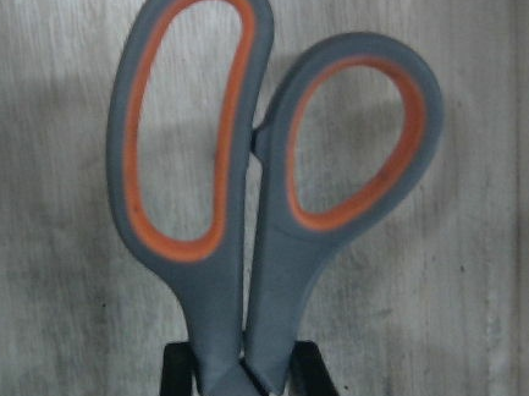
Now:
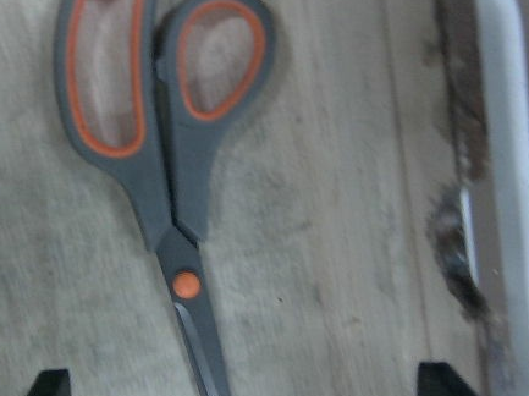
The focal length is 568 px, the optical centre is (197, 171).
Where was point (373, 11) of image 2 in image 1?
[505, 97]
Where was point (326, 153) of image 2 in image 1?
[418, 235]
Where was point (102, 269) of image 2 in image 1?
[158, 335]
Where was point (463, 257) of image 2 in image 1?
out of view
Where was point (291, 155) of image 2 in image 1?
[379, 234]
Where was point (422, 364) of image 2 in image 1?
on the gripper
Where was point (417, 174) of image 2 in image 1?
out of view
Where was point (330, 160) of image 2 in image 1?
[421, 244]
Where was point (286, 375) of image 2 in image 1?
out of view
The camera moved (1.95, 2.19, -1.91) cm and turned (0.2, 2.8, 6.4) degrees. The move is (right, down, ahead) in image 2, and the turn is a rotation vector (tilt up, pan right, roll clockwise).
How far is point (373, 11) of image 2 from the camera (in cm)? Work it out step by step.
Same point in image 1: (505, 97)
Lens distortion: small
Corrected for the turn = (505, 97) rotated by (-0.2, -2.8, -6.4) degrees = (460, 69)
Shift in x = 460 − 373 = 87 px
Pixels from centre = 460 − 197 = 263 px
Depth = (focal length × move right − pixels from centre × move ahead) ÷ shift = (568 × 1.95 − 263 × (-1.91)) ÷ 87 = (1107.6 − (-502.33)) ÷ 87 = 1609.93 ÷ 87 = 18.5 cm
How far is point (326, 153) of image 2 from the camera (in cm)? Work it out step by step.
Same point in image 1: (418, 235)
Lens distortion: small
Corrected for the turn = (418, 235) rotated by (-0.2, -2.8, -6.4) degrees = (392, 213)
Shift in x = 392 − 326 = 66 px
Pixels from centre = 392 − 197 = 195 px
Depth = (focal length × move right − pixels from centre × move ahead) ÷ shift = (568 × 1.95 − 195 × (-1.91)) ÷ 66 = (1107.6 − (-372.45)) ÷ 66 = 1480.05 ÷ 66 = 22.4 cm
